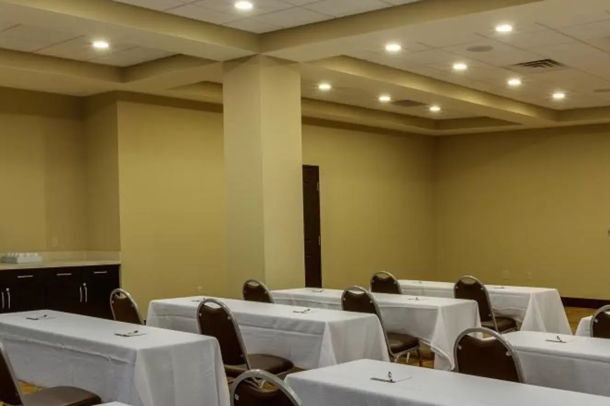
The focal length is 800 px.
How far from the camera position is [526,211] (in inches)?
561

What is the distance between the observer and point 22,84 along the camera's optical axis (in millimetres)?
9449

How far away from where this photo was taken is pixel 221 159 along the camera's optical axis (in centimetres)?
1127

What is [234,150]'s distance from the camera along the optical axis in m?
8.42

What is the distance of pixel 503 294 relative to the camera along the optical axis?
7735 millimetres

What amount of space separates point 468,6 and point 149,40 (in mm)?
2902

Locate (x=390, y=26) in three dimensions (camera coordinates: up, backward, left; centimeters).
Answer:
(154, -721, -75)

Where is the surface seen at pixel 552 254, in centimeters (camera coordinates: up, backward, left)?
(-91, -1391, -434)

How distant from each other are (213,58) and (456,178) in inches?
316

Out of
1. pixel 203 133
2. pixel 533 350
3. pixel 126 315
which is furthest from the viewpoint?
pixel 203 133

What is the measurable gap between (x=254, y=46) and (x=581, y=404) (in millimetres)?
5841

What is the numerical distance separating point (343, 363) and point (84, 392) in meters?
1.56

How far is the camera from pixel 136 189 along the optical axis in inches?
400

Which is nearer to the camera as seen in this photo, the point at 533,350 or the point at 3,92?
the point at 533,350

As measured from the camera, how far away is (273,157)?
323 inches

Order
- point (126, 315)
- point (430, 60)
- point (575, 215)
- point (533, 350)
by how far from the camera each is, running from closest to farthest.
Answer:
point (533, 350), point (126, 315), point (430, 60), point (575, 215)

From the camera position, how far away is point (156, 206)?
1040cm

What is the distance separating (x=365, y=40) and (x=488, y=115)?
5.64m

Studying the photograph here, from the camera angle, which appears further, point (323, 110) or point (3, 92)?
point (323, 110)

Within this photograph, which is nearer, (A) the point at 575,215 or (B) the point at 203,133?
(B) the point at 203,133

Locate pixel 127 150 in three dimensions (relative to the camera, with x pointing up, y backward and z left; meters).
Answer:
(0.63, -10.06, 2.21)

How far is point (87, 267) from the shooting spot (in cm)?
972

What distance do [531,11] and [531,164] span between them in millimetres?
7962
